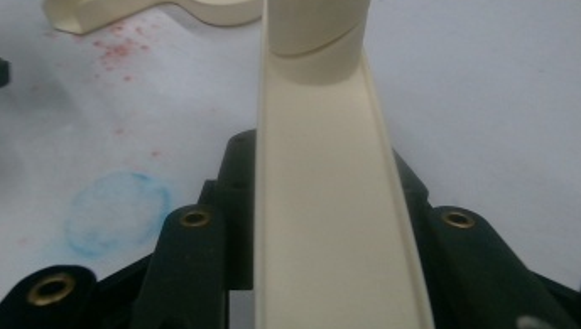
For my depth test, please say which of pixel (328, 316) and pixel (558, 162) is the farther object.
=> Pixel (558, 162).
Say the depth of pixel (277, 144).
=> About 8.8 cm.
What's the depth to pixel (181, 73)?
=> About 22.9 cm.
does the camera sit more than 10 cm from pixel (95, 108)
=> Yep.
